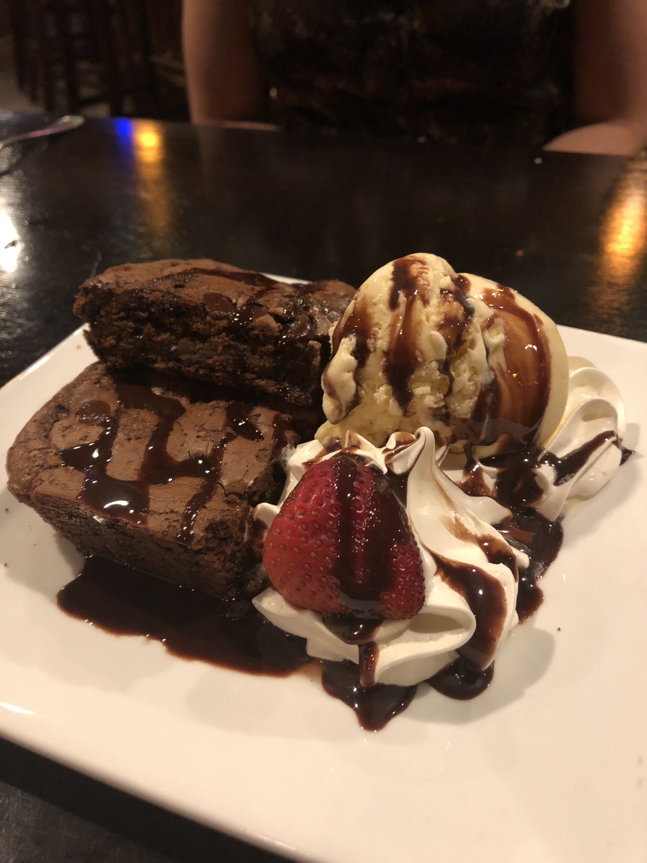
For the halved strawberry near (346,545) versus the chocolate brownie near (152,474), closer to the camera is the halved strawberry.
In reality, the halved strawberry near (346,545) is 3.7 cm wide.
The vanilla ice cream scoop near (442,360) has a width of 6.1 cm.
